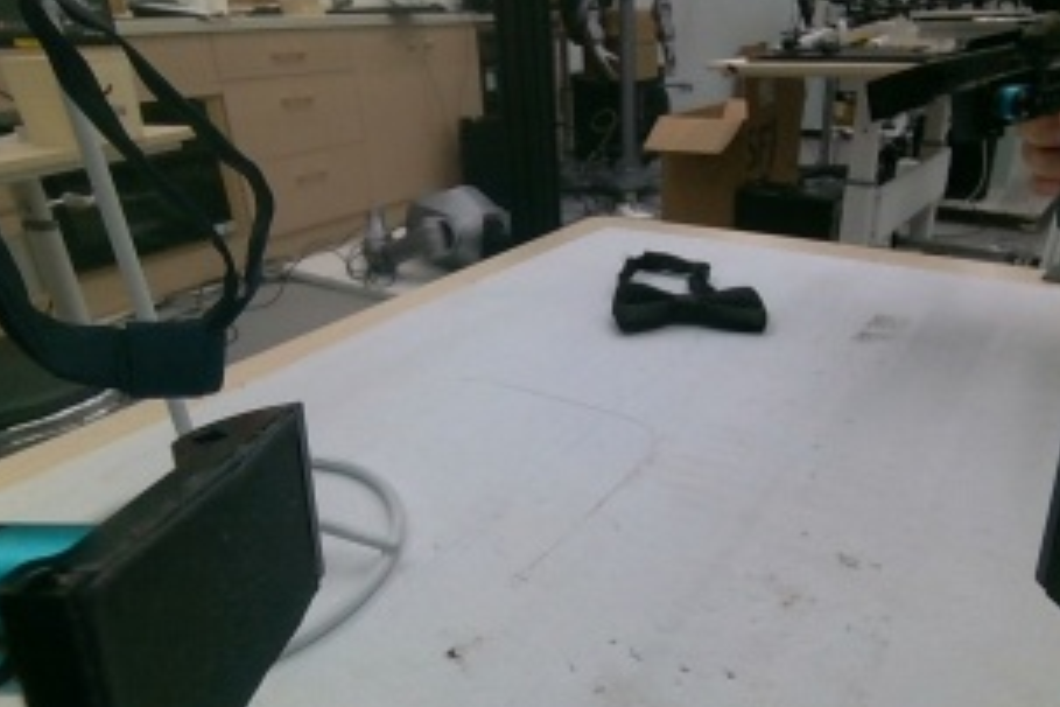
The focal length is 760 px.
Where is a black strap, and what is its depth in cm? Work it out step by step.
Position in the image: (729, 309)
Edges: (617, 292), (753, 292)
Size in pixels = 753 - 617 = 136 px
Physical size ≈ 9.0 cm
Distance = focal length * physical size / size in pixels = 760 * 9.0 / 136 = 50.3 cm
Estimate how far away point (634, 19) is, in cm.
346.8
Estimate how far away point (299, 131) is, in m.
2.723
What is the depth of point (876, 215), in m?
2.065
